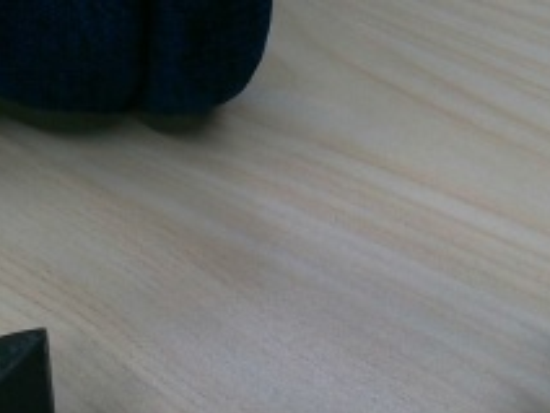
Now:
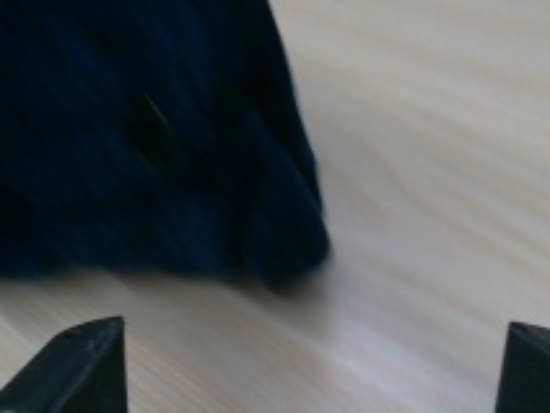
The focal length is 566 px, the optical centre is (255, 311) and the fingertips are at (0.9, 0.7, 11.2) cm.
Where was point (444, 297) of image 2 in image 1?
[373, 161]
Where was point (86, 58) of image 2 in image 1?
out of view
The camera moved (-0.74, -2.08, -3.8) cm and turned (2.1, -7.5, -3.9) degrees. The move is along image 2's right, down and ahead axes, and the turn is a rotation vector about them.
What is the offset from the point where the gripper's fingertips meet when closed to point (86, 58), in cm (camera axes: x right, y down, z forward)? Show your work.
In image 1: out of view, so can't triangulate
Depth by eye ≈ 12.9 cm
Right of the camera = (x − centre x) × depth ÷ focal length = (86 − 255) × 12.9 ÷ 566 = -3.9 cm
Down from the camera = (y − centre y) × depth ÷ focal length = (58 − 311) × 12.9 ÷ 566 = -5.8 cm
Offset = (right, down, depth) − fingertips = (-3.9, -5.8, 12.9) − (0.9, 0.7, 11.2) = (-4.8, -6.5, 1.7) cm
If I closed now, would that point be between the fingertips? no
